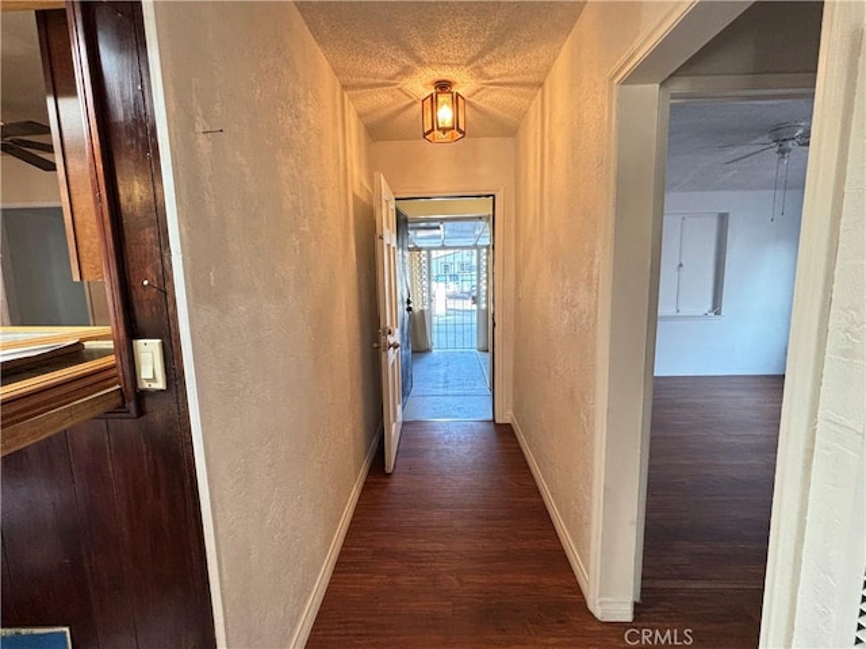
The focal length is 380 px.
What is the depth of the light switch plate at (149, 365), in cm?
85.5
